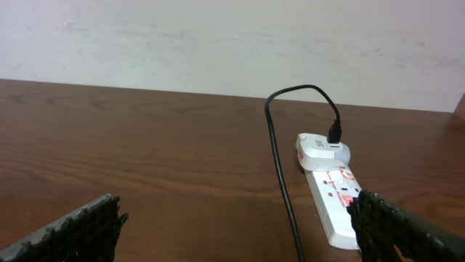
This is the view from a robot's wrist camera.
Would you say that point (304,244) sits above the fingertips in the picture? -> No.
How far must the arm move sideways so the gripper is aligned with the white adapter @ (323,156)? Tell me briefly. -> That's 5.1 inches to the right.
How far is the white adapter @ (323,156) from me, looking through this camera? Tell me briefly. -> Around 13.0 inches.
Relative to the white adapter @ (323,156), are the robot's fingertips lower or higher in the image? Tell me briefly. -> The robot's fingertips are lower in the image.
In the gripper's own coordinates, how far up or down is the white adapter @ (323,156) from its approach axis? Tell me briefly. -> Move the gripper 3.9 inches down.
